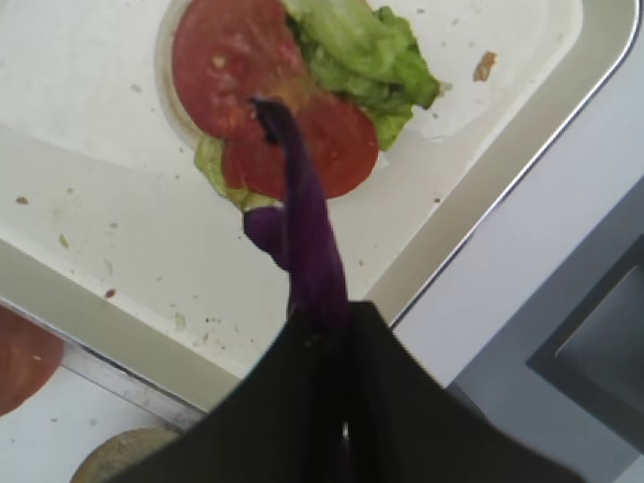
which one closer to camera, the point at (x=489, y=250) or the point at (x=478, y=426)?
the point at (x=478, y=426)
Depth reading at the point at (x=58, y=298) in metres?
0.239 meters
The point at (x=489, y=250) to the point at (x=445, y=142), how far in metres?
0.058 meters
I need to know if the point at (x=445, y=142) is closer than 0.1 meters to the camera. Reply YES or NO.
NO
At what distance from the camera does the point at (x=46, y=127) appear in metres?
0.223 meters
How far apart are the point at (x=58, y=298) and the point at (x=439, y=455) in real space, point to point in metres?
0.217 meters
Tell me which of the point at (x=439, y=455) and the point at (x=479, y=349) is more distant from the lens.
the point at (x=479, y=349)
